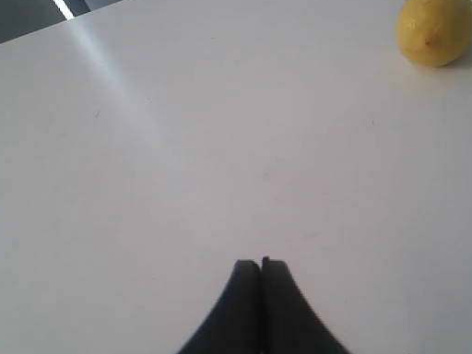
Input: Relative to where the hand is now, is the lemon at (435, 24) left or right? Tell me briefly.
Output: Relative to the end effector, the lemon at (435, 24) falls on the right.
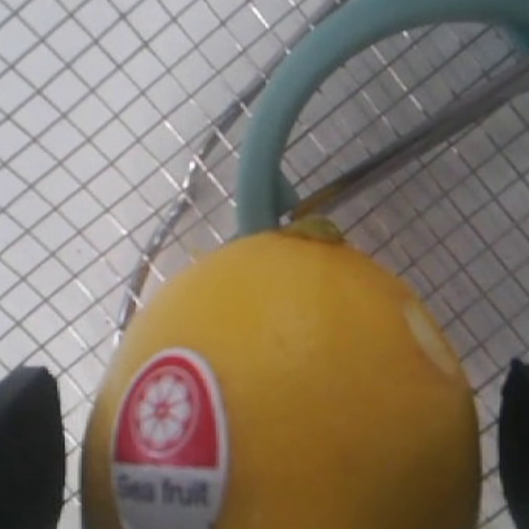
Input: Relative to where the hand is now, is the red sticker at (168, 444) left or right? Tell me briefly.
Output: Relative to the end effector, the red sticker at (168, 444) falls on the left.
